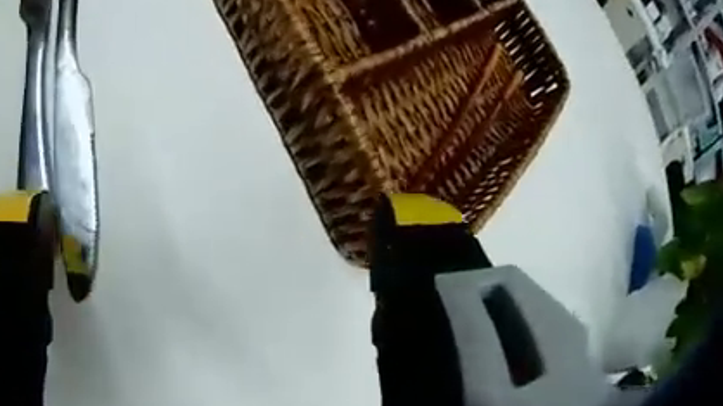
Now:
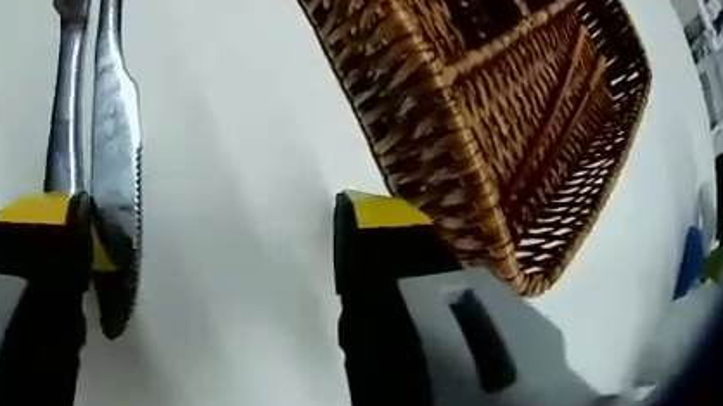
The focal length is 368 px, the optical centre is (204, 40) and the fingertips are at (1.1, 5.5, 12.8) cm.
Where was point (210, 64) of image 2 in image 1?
[147, 69]
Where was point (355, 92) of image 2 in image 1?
[267, 91]
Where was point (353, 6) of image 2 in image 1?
[265, 20]
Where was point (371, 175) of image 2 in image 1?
[282, 161]
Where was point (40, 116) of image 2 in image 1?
[7, 119]
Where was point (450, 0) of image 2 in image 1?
[360, 20]
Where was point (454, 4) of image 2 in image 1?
[362, 23]
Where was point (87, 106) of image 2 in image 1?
[49, 108]
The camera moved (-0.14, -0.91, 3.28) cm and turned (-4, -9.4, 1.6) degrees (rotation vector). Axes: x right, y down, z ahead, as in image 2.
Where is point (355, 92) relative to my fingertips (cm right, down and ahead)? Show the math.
Same point in image 1: (267, 91)
Lens distortion: small
Without the rotation = (267, 91) rotated by (4, 9.4, -1.6) degrees = (332, 64)
Disparity in y = 64 - 92 = -28 px
Pixels from centre = 64 - 40 = 24 px
Depth = (focal length * move down - pixels from centre * move ahead) / disparity = (368 * (-0.91) - 24 * 3.28) / (-28) = (-334.88 - 78.72) / (-28) = -413.6 / (-28) = 14.8 cm
Right of the camera ~ 6.5 cm
Down from the camera ~ 2.2 cm
Offset = (right, down, depth) - fingertips = (6.5, 2.2, 14.8) - (1.1, 5.5, 12.8) = (5.4, -3.3, 2.0) cm
Between the fingers? no
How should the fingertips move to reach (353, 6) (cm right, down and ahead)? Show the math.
Same point in image 1: (265, 20)
Lens distortion: too large to triangulate
Depth by eye ~ 13.5 cm
Right of the camera ~ 5.8 cm
Down from the camera ~ -1.4 cm
Offset = (right, down, depth) - fingertips = (5.8, -1.4, 13.5) - (1.1, 5.5, 12.8) = (4.7, -6.9, 0.7) cm
Between the fingers? no
